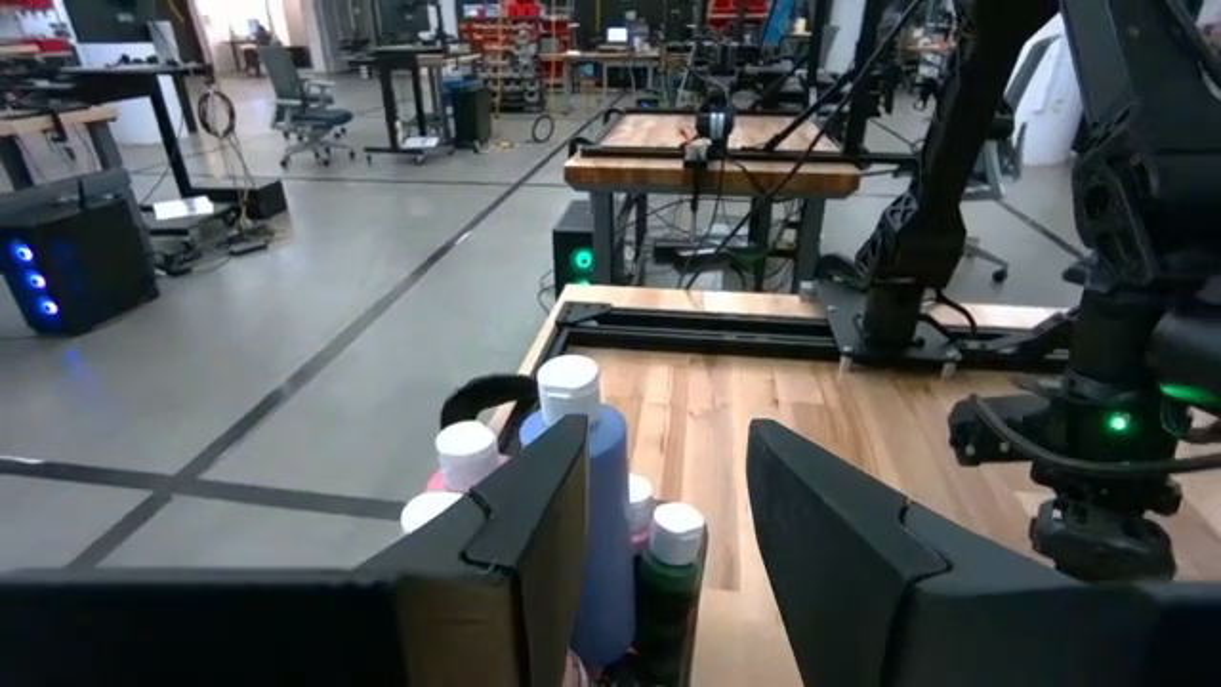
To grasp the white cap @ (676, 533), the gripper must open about 28 mm.
